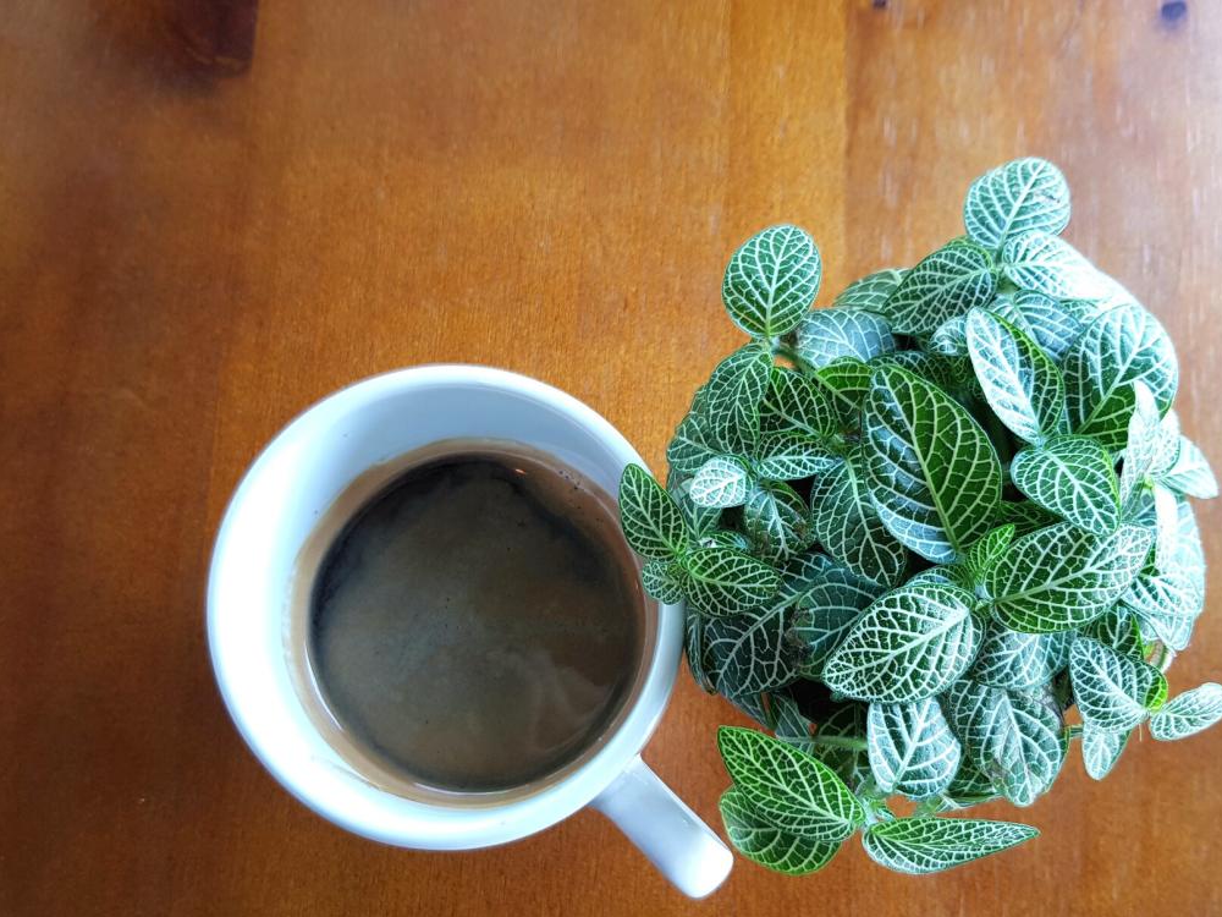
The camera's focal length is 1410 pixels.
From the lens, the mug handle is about 25.9 cm away.
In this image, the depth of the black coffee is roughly 30.5 cm.
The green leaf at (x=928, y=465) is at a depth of 23.1 cm.
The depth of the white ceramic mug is 28.0 cm.
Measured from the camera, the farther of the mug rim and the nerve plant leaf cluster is the mug rim.
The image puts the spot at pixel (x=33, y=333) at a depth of 34.5 cm.
